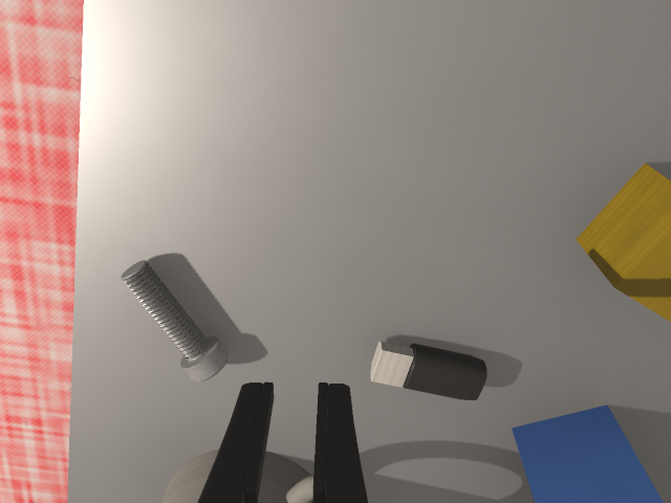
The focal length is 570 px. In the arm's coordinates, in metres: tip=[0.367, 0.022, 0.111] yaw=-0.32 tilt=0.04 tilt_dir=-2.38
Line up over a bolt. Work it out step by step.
Bolt: pixel (176, 324)
Going straight down, the gripper lands at: (316, 233)
Error right in the image ≈ -0.056 m
Error up in the image ≈ -0.034 m
Image right, in the arm's axes = (cos(yaw), sin(yaw)) = (cos(-0.32), sin(-0.32)) = (0.949, -0.315)
Image up, in the arm's axes = (-sin(yaw), cos(yaw)) = (0.315, 0.949)
Move = error right × image right + error up × image up = -0.056 × (0.949, -0.315) + (-0.034) × (0.315, 0.949) = (-0.064, -0.015) m
Goal = tip + move = (0.367, 0.022) + (-0.064, -0.015) = (0.303, 0.007) m
Length of the move = √((-0.064)² + (-0.015)²) = 0.066 m
Lined up already (within 0.02 m)? 0.066 ≥ 0.02, so no
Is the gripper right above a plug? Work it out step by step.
Plug: pixel (429, 370)
Going straight down, the gripper lands at: (316, 233)
Error right in the image ≈ 0.046 m
Error up in the image ≈ -0.054 m
Image right, in the arm's axes = (cos(yaw), sin(yaw)) = (cos(-0.32), sin(-0.32)) = (0.949, -0.315)
Image up, in the arm's axes = (-sin(yaw), cos(yaw)) = (0.315, 0.949)
Move = error right × image right + error up × image up = 0.046 × (0.949, -0.315) + (-0.054) × (0.315, 0.949) = (0.027, -0.066) m
Goal = tip + move = (0.367, 0.022) + (0.027, -0.066) = (0.394, -0.044) m
Length of the move = √(0.027² + (-0.066)²) = 0.071 m
Lined up (within 0.02 m)? 0.071 ≥ 0.02, so no
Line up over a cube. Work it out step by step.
Cube: pixel (635, 240)
Going straight down, the gripper lands at: (316, 233)
Error right in the image ≈ 0.108 m
Error up in the image ≈ 0.013 m
Image right, in the arm's axes = (cos(yaw), sin(yaw)) = (cos(-0.32), sin(-0.32)) = (0.949, -0.315)
Image up, in the arm's axes = (-sin(yaw), cos(yaw)) = (0.315, 0.949)
Move = error right × image right + error up × image up = 0.108 × (0.949, -0.315) + 0.013 × (0.315, 0.949) = (0.107, -0.022) m
Goal = tip + move = (0.367, 0.022) + (0.107, -0.022) = (0.474, 0.000) m
Length of the move = √(0.107² + (-0.022)²) = 0.109 m
Lined up already (within 0.02 m)? 0.109 ≥ 0.02, so no
